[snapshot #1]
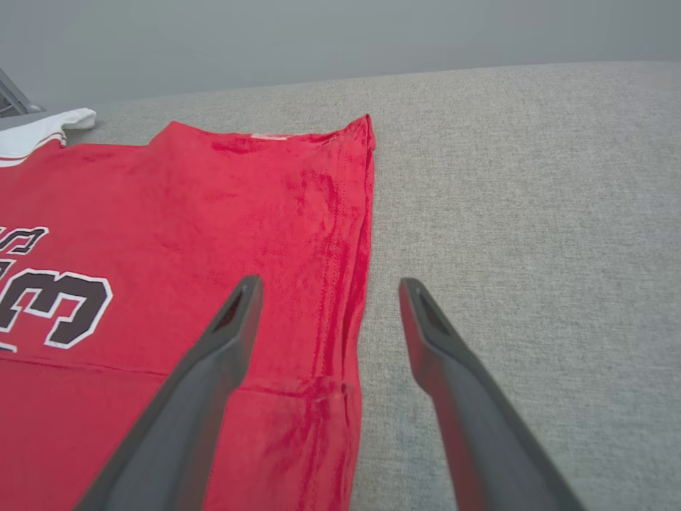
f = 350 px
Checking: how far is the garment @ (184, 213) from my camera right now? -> Roughly 21.7 centimetres.
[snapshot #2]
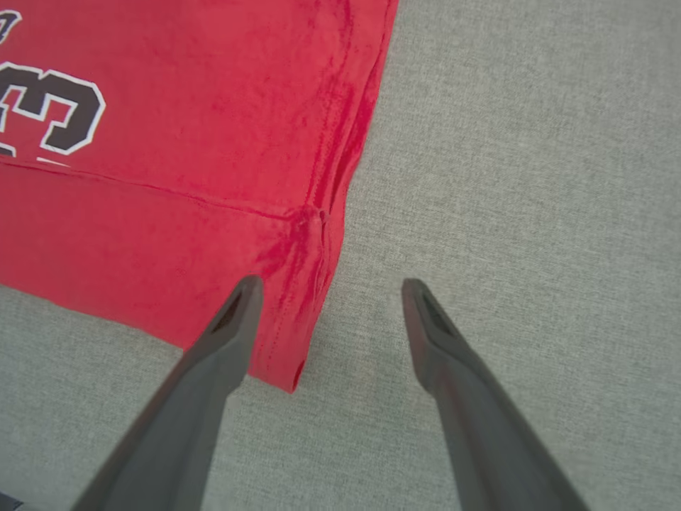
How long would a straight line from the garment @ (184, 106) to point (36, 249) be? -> Roughly 11.5 centimetres.
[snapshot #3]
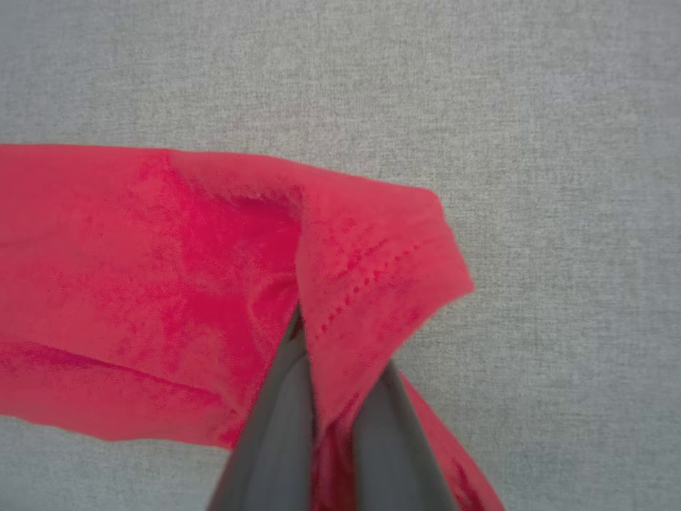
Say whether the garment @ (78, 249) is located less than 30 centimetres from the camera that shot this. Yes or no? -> Yes.
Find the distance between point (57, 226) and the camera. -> Roughly 15.7 centimetres.
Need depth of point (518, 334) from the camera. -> Roughly 14.7 centimetres.
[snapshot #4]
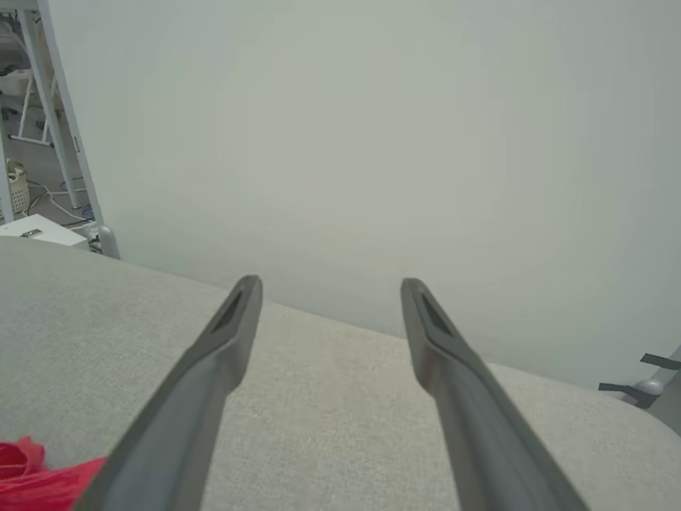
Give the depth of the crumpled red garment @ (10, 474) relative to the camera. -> Roughly 21.0 centimetres.
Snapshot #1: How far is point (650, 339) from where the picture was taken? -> Roughly 15.6 centimetres.
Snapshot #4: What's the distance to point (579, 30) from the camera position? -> Roughly 41.8 centimetres.
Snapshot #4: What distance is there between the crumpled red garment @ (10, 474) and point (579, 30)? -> Roughly 68.9 centimetres.
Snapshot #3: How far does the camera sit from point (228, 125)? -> Roughly 15.8 centimetres.
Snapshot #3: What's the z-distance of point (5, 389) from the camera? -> Roughly 15.7 centimetres.
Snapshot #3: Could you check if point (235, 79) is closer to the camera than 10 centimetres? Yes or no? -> No.
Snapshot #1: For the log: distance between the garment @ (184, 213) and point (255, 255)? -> Roughly 6.1 centimetres.
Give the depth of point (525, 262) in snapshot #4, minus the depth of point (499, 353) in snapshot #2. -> 40.2 centimetres.
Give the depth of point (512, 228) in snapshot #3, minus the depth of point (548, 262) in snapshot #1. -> -3.1 centimetres.
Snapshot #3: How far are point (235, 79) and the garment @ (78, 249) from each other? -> Roughly 11.0 centimetres.
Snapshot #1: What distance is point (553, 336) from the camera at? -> Roughly 16.0 centimetres.
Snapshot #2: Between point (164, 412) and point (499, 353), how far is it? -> Roughly 16.1 centimetres.
